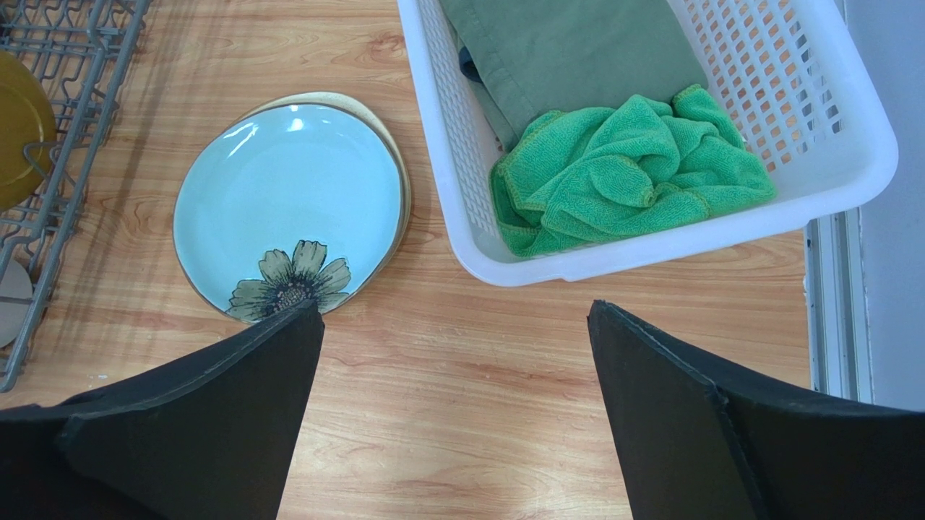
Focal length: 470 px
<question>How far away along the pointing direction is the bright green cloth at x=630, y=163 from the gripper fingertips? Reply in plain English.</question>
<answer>About 6.0 in, forward only.</answer>
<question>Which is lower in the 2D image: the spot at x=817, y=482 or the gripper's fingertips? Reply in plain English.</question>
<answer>In the 2D image, the spot at x=817, y=482 appears lower than the gripper's fingertips.</answer>
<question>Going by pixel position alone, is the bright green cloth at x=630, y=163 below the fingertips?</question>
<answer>No.</answer>
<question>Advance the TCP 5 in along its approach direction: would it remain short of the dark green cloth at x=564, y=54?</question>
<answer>yes</answer>
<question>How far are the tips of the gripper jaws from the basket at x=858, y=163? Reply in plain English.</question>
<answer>That's about 10.9 in.</answer>
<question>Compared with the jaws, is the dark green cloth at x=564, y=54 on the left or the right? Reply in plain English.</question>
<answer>For the dark green cloth at x=564, y=54, it's right.</answer>
